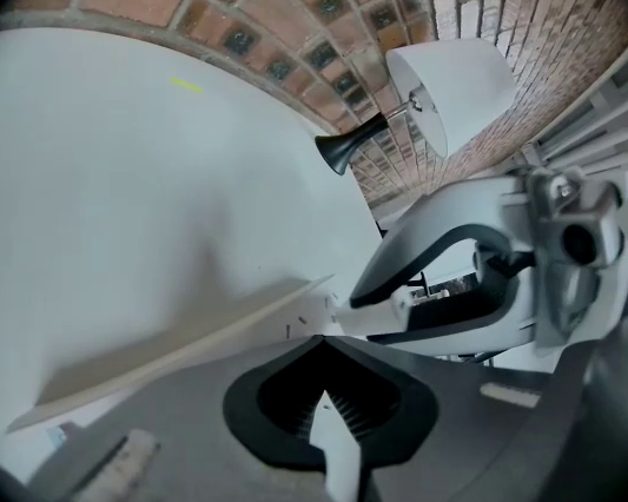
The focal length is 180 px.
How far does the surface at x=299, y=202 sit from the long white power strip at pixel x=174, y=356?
177 millimetres.

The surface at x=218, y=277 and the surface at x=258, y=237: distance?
47 millimetres.

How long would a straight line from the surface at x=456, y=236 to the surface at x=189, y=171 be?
165 millimetres.

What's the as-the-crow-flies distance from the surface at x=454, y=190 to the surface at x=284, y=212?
142 millimetres.

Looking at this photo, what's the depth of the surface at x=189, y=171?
106 millimetres.

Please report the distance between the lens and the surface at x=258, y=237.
137 millimetres.

